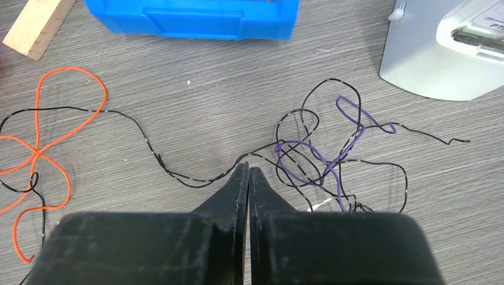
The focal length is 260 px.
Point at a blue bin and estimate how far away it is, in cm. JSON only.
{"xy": [189, 19], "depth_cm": 19.6}
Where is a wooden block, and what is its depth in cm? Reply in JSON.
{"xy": [30, 35], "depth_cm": 22.7}
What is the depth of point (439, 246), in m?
0.234
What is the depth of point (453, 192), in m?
0.238
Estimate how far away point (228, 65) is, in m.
0.242
